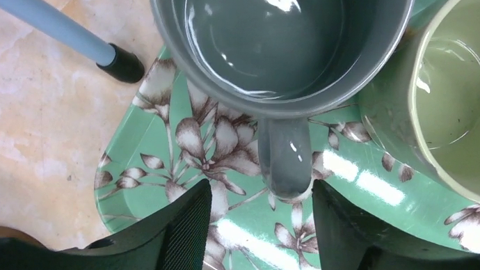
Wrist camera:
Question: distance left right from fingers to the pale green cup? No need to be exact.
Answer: 12 cm to the right

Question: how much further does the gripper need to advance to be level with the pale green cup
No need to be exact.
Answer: 6 cm

